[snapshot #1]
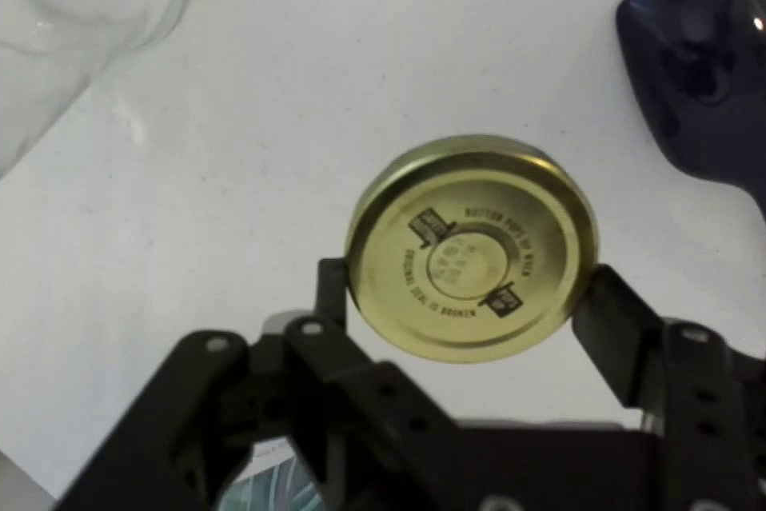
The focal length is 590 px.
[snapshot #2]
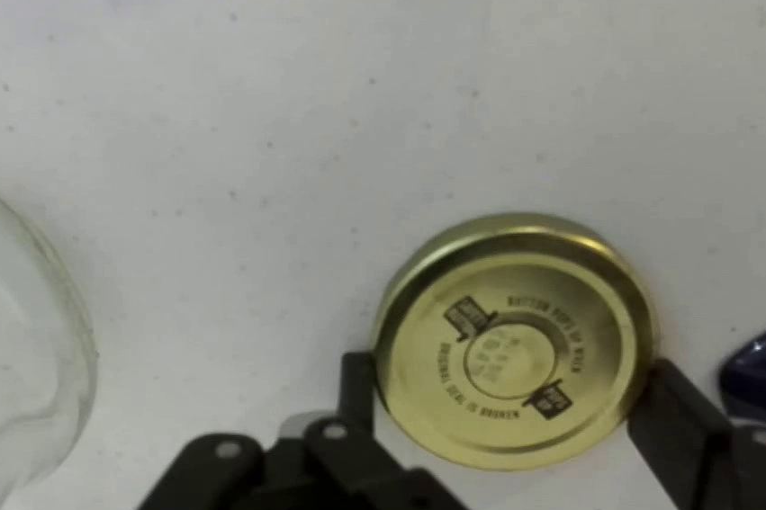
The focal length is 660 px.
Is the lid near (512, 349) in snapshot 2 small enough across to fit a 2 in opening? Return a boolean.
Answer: False
